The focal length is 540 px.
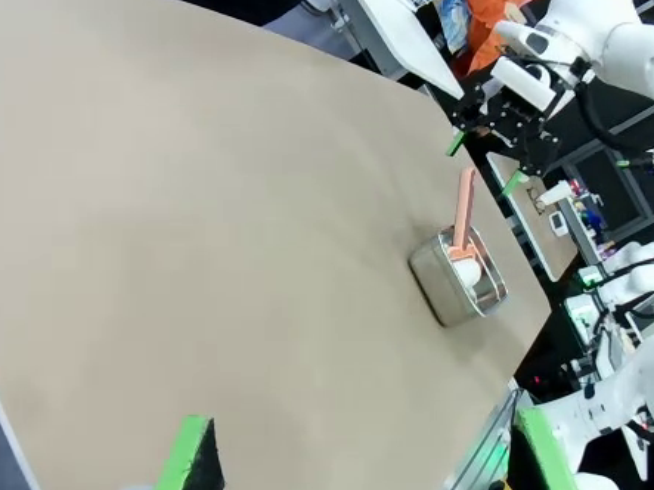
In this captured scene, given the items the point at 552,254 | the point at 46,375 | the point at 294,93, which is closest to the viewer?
the point at 46,375

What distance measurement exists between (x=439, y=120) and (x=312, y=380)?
0.930 metres

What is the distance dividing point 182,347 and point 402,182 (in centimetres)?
53.2

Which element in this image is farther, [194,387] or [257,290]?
[257,290]

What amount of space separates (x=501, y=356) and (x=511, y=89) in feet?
1.331

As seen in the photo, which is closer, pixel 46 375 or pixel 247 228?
pixel 46 375

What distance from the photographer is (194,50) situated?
1.743 ft

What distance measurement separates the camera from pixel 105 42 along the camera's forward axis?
42.5cm

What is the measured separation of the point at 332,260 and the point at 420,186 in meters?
0.363

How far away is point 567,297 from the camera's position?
2.098 meters

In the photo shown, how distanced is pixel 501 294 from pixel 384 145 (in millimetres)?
291

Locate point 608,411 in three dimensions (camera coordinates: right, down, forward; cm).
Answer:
(57.1, 33.2, 94.5)

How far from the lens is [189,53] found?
0.523 meters

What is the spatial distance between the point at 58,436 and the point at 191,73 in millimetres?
377

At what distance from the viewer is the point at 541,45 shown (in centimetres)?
59.1

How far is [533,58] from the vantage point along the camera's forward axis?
59.0 cm

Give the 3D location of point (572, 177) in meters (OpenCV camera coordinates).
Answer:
(2.327, -0.668, 4.731)

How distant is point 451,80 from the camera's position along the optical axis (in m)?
1.724

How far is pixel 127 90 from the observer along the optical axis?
419 mm

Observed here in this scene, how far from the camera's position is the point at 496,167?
85.66 inches

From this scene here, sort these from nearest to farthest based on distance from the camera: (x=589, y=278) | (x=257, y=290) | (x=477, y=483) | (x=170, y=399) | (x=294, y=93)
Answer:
(x=170, y=399)
(x=257, y=290)
(x=294, y=93)
(x=477, y=483)
(x=589, y=278)

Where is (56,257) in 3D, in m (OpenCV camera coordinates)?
(-0.164, 0.006, 0.297)
